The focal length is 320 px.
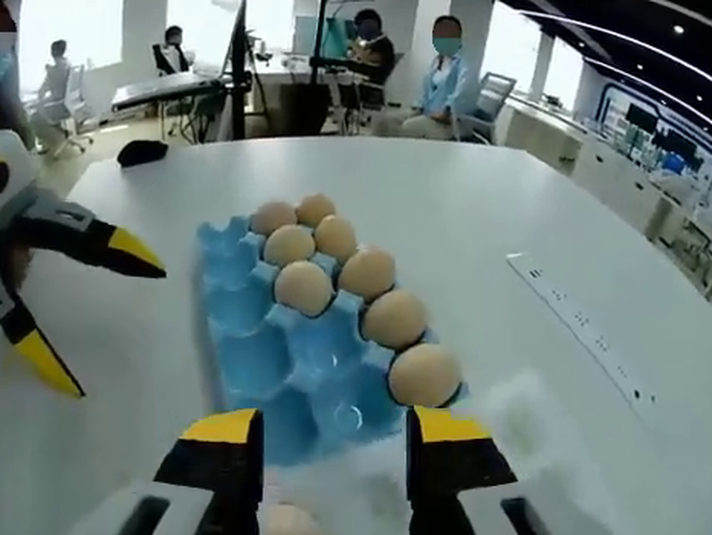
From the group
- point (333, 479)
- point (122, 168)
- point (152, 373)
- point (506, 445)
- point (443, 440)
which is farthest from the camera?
point (122, 168)

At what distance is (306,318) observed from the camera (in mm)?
213

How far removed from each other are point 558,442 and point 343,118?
7.473 ft

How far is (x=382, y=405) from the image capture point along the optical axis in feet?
0.59

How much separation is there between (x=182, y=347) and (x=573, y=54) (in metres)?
7.83

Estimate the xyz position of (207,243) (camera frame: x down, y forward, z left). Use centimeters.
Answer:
(-2.1, 27.0, 13.5)

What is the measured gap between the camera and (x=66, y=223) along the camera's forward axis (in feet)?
0.50

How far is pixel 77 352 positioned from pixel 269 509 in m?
0.20

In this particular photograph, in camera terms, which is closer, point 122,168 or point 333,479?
point 333,479

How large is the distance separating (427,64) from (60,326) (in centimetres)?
449.5

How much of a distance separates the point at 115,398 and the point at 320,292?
0.17 metres

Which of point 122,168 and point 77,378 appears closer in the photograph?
point 77,378

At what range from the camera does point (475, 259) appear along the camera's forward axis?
364 mm

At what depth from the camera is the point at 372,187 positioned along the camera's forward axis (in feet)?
1.54

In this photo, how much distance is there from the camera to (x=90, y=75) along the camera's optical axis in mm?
2523

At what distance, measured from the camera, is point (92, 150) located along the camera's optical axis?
2.41 metres

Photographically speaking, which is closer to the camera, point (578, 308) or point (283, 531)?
point (283, 531)

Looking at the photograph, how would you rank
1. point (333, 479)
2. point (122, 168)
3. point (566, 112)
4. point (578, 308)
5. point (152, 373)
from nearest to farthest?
point (333, 479) < point (152, 373) < point (578, 308) < point (122, 168) < point (566, 112)

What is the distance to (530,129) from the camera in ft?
8.35

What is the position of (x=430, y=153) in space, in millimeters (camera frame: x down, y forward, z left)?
(-248, 663, -165)

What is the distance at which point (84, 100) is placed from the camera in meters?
2.66

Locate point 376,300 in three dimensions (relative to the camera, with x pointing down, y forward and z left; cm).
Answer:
(2.3, 22.1, -1.4)
